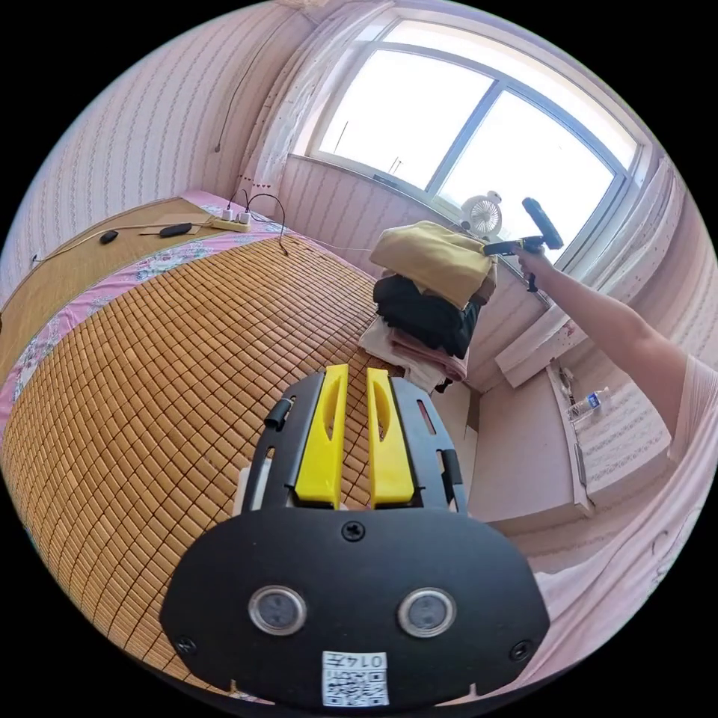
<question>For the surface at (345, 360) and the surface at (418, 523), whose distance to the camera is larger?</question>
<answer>The surface at (345, 360).</answer>
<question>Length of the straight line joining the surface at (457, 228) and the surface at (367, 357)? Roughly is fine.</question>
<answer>Approximately 52 inches.</answer>
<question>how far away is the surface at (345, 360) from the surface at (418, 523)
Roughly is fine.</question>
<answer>Approximately 28 inches.</answer>
